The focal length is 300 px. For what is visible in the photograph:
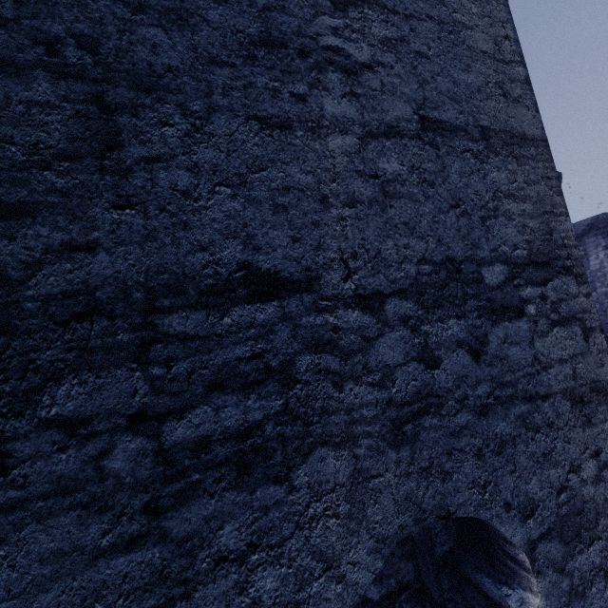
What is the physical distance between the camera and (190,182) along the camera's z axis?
133cm

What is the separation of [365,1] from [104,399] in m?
2.62

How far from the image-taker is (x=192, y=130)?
1.38 m

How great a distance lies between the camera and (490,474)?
1.61m

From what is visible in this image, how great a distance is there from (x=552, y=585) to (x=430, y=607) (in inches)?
35.8

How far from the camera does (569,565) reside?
168 centimetres

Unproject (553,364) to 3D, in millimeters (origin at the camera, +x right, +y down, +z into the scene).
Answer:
(1573, 380, 1917)

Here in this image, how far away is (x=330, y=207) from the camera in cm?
155

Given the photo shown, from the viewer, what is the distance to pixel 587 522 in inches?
70.3

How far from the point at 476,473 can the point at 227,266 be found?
1.63 m

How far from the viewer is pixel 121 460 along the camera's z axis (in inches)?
42.5

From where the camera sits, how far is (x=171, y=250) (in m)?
1.26

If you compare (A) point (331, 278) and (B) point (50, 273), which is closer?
(B) point (50, 273)

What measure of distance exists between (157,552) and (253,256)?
1.17 metres

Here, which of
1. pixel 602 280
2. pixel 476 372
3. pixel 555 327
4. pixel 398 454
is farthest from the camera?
pixel 602 280

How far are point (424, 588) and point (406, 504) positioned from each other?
1.38 metres

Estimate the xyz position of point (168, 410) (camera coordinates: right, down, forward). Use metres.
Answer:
(-0.51, 0.41, 1.16)

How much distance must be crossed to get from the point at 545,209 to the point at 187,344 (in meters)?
2.52

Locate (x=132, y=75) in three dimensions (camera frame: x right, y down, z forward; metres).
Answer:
(-0.75, -1.00, 1.33)

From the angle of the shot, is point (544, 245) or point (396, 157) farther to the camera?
point (544, 245)

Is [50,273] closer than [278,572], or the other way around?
[50,273]

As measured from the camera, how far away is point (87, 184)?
1.19m

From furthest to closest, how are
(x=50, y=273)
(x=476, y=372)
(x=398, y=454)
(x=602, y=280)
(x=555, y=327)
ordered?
(x=602, y=280) > (x=555, y=327) > (x=476, y=372) > (x=398, y=454) > (x=50, y=273)
